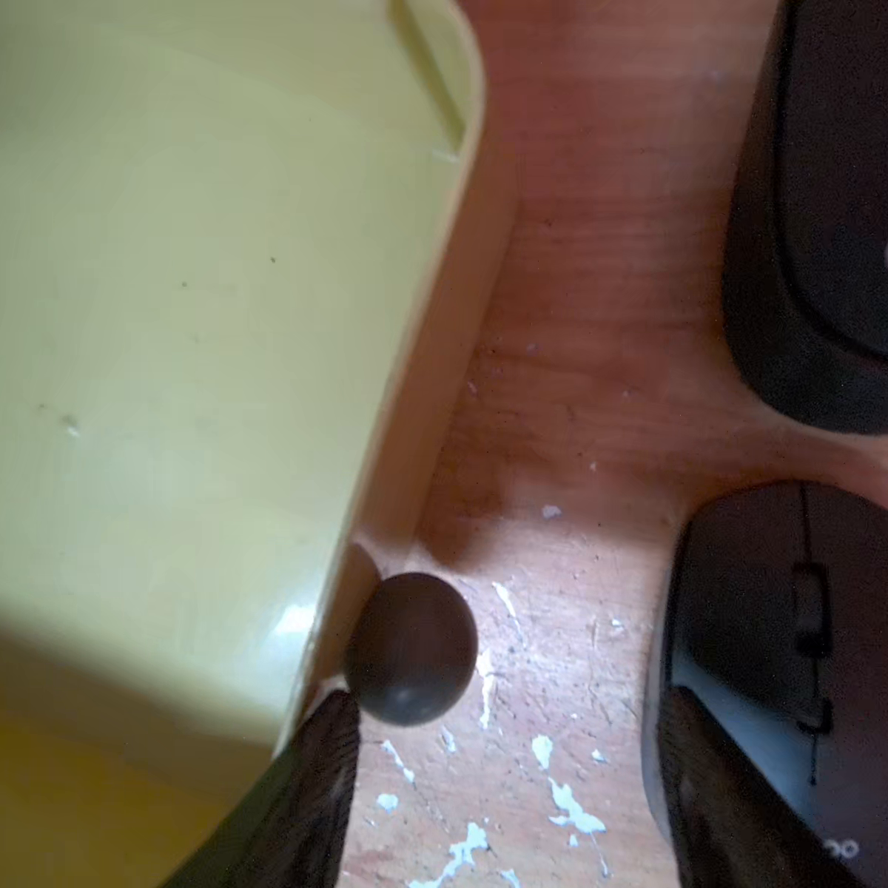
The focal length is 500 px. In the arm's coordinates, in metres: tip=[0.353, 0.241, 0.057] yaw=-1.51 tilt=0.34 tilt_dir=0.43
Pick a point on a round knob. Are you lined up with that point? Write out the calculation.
Round knob: at (412, 651)
Going straight down, the gripper lands at: (536, 616)
Gap right in the image ≈ -0.019 m
Gap up in the image ≈ 0.013 m (measured parallel to the ground, though from here the point appears below the landing spot)
Image right, in the arm's axes = (cos(yaw), sin(yaw)) = (cos(-1.51), sin(-1.51)) = (0.061, -0.998)
Image up, in the arm's axes = (-sin(yaw), cos(yaw)) = (0.998, 0.061)
Move = gap right × image right + gap up × image up = -0.019 × (0.061, -0.998) + 0.013 × (0.998, 0.061) = (0.012, 0.020) m
New position = tip + move = (0.353, 0.241) + (0.012, 0.020) = (0.365, 0.261) m
Distance to move = √(0.012² + 0.020²) = 0.023 m
Lined up (within 0.02 m)? 0.023 ≥ 0.02, so no
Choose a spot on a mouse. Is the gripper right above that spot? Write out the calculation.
Mouse: at (808, 616)
Going straight down, the gripper lands at: (536, 616)
Gap right in the image ≈ 0.059 m
Gap up in the image ≈ 0.014 m
Image right, in the arm's axes = (cos(yaw), sin(yaw)) = (cos(-1.51), sin(-1.51)) = (0.061, -0.998)
Image up, in the arm's axes = (-sin(yaw), cos(yaw)) = (0.998, 0.061)
Move = gap right × image right + gap up × image up = 0.059 × (0.061, -0.998) + 0.014 × (0.998, 0.061) = (0.018, -0.058) m
New position = tip + move = (0.353, 0.241) + (0.018, -0.058) = (0.371, 0.183) m
Distance to move = √(0.018² + (-0.058)²) = 0.061 m
Lined up (within 0.02 m)? 0.061 ≥ 0.02, so no
